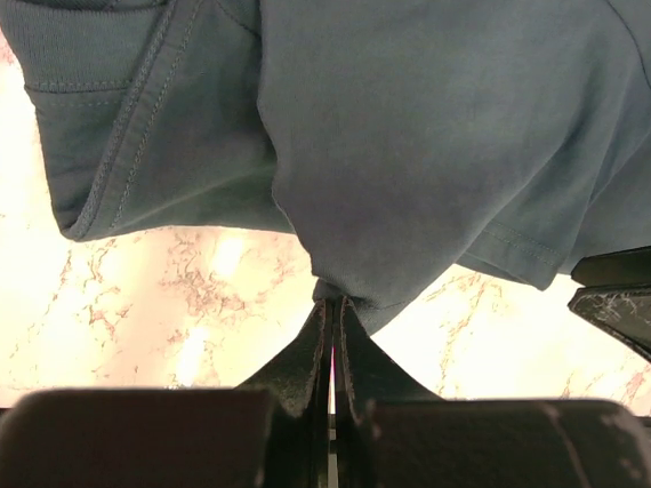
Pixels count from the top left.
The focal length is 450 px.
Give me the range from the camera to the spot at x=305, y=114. Looks like 16.9 cm.
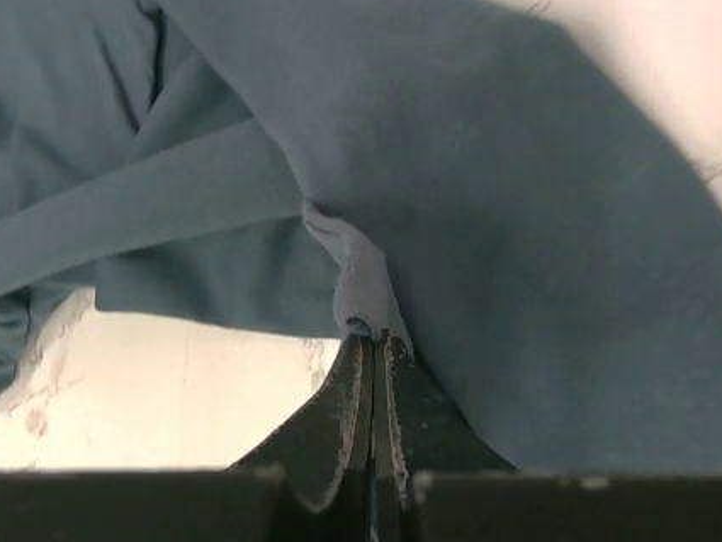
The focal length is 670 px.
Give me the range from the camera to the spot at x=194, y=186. Looks like 24.7 cm.
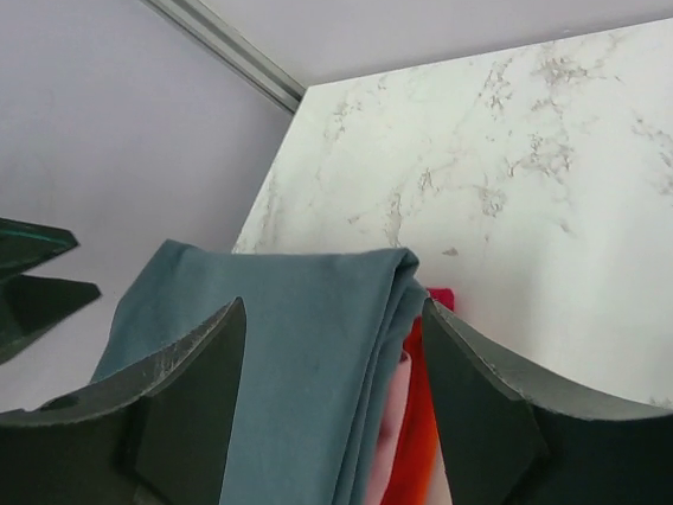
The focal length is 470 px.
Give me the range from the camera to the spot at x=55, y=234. Looks like 28.2 cm.
